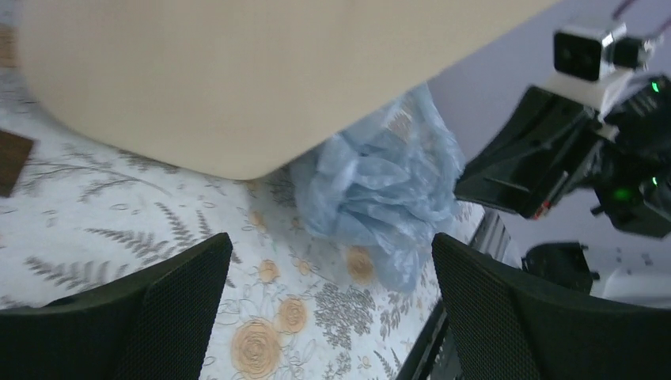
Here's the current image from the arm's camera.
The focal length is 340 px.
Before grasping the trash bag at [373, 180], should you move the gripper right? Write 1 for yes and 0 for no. 1
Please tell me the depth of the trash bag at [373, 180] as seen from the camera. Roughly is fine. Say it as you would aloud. two hundred fifty millimetres
